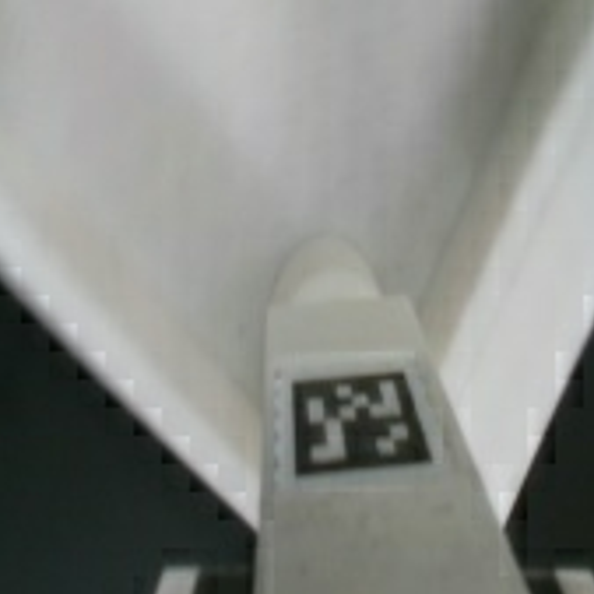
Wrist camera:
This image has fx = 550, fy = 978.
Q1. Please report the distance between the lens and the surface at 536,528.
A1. 16.6 cm

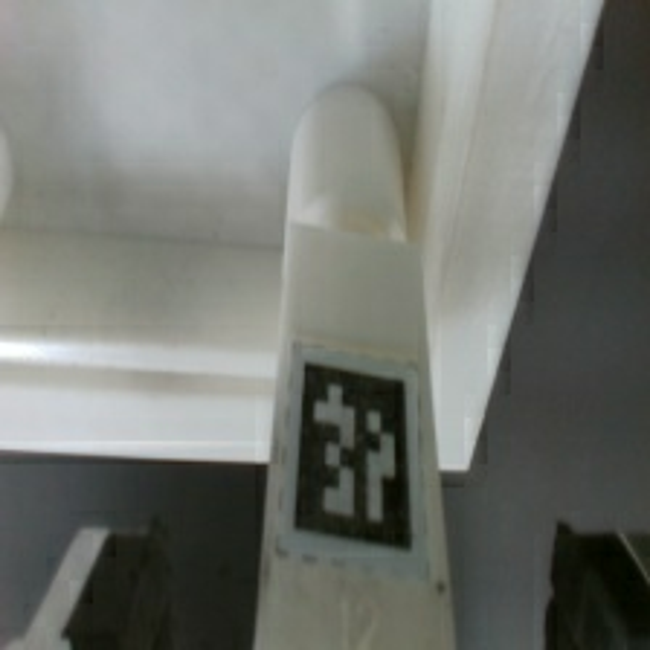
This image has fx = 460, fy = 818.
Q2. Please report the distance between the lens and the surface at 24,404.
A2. 14.1 cm

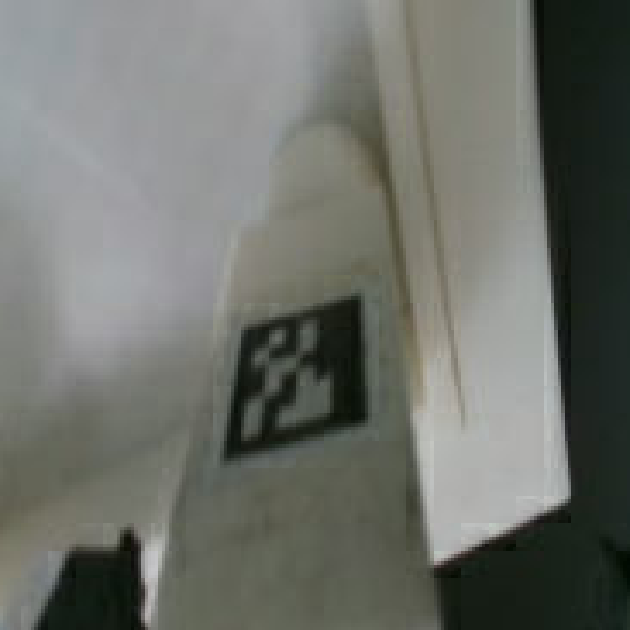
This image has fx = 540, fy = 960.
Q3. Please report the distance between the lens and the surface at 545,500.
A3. 13.3 cm

